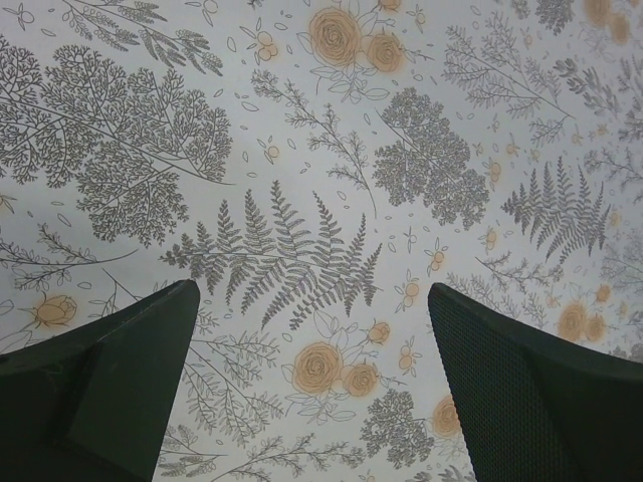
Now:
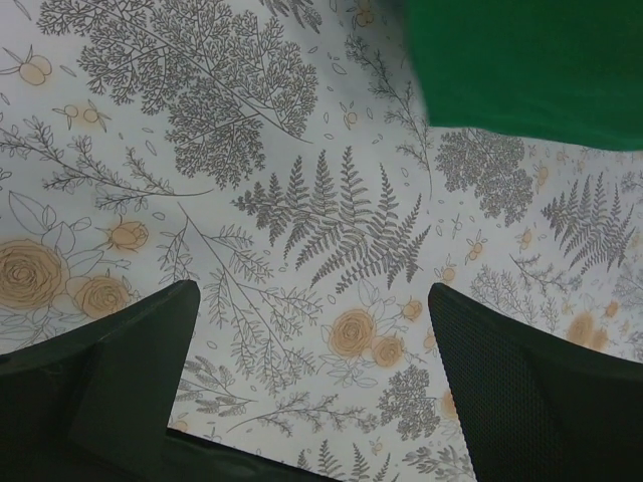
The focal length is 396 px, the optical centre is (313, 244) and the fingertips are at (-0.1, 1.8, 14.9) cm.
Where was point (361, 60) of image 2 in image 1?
[272, 94]
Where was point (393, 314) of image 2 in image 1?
[358, 341]
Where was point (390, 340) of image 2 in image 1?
[361, 368]
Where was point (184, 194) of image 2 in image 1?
[107, 259]
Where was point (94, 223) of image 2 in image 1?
[17, 304]
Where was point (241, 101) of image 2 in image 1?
[151, 157]
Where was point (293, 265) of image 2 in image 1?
[239, 310]
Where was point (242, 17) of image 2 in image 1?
[137, 75]
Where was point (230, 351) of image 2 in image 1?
[187, 409]
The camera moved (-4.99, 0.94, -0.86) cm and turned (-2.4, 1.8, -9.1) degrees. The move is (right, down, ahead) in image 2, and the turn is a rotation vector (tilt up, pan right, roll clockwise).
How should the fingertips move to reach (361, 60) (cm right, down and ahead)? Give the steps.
In image 1: (272, 94)
Lens distortion: small
Corrected for the turn = (272, 94) rotated by (2.4, -1.8, 9.1) degrees = (285, 69)
Parallax in x = 285 − 361 = -76 px
Pixels from centre = 285 − 313 = -28 px
Depth = (focal length × move right − pixels from centre × move ahead) ÷ parallax = (396 × (-4.99) − (-28) × (-0.86)) ÷ (-76) = (-1976.04 − 24.08) ÷ (-76) = -2000.12 ÷ (-76) = 26.3 cm
Right of the camera = (x − centre x) × depth ÷ focal length = (361 − 313) × 26.3 ÷ 396 = 3.2 cm
Down from the camera = (y − centre y) × depth ÷ focal length = (60 − 244) × 26.3 ÷ 396 = -12.2 cm
From the fingertips = (right, down, depth) − fingertips = (3.2, -12.2, 26.3) − (-0.1, 1.8, 14.9) = (3.3, -14.0, 11.4) cm
Would the fingertips close on that exact spot? no
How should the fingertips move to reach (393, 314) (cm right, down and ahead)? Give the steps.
In image 1: (358, 341)
Lens distortion: small
Corrected for the turn = (358, 341) rotated by (2.4, -1.8, 9.1) degrees = (331, 328)
Parallax in x = 331 − 393 = -62 px
Pixels from centre = 331 − 313 = 18 px
Depth = (focal length × move right − pixels from centre × move ahead) ÷ parallax = (396 × (-4.99) − 18 × (-0.86)) ÷ (-62) = (-1976.04 − (-15.48)) ÷ (-62) = -1960.56 ÷ (-62) = 31.6 cm
Right of the camera = (x − centre x) × depth ÷ focal length = (393 − 313) × 31.6 ÷ 396 = 6.4 cm
Down from the camera = (y − centre y) × depth ÷ focal length = (314 − 244) × 31.6 ÷ 396 = 5.6 cm
From the fingertips = (right, down, depth) − fingertips = (6.4, 5.6, 31.6) − (-0.1, 1.8, 14.9) = (6.5, 3.8, 16.7) cm
Would the fingertips close on that exact spot? no
